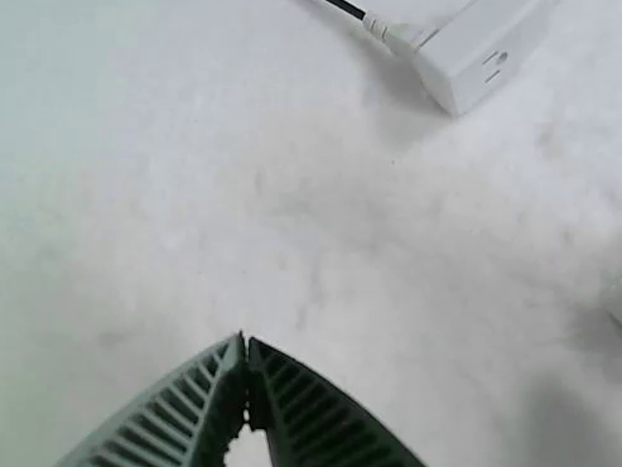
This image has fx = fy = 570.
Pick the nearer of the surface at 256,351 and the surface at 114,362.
The surface at 256,351.
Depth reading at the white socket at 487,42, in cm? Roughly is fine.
19 cm.
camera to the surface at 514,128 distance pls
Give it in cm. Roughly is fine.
20 cm.
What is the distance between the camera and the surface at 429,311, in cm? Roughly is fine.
19 cm.
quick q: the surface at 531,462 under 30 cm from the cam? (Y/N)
Y.
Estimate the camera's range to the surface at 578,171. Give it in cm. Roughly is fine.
20 cm.
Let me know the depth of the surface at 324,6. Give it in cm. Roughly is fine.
22 cm.
